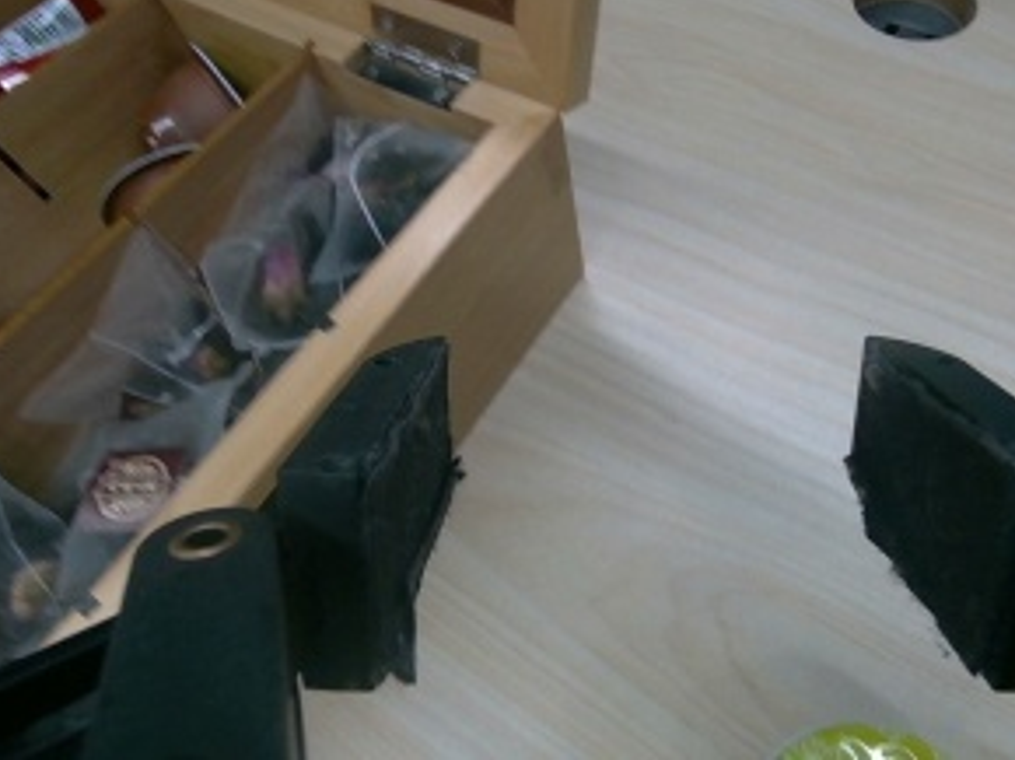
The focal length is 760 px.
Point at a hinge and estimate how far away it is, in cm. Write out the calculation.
Location: (421, 61)
Edges: (409, 92), (432, 26)
Size in the image = √((432 - 409)² + (92 - 26)²) = 70 px
Actual size ≈ 1.9 cm
Distance = focal length · actual size / size in the image = 760 · 1.9 / 70 = 20.6 cm
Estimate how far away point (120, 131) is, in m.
0.25
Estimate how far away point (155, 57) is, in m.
0.25
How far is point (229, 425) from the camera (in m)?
0.17
